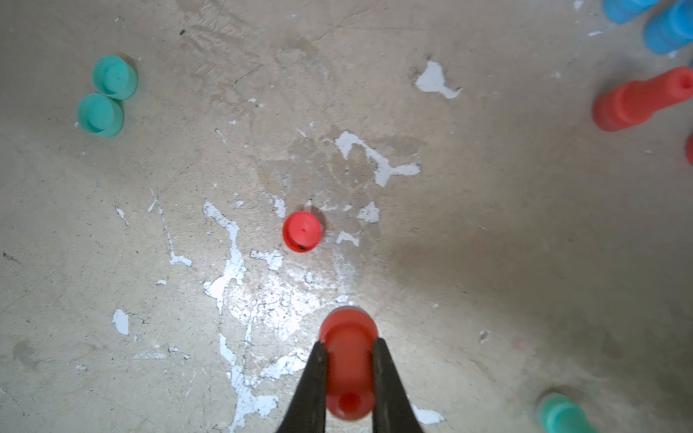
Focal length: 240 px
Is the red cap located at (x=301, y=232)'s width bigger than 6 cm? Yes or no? no
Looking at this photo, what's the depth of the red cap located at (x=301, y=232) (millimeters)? 169 mm
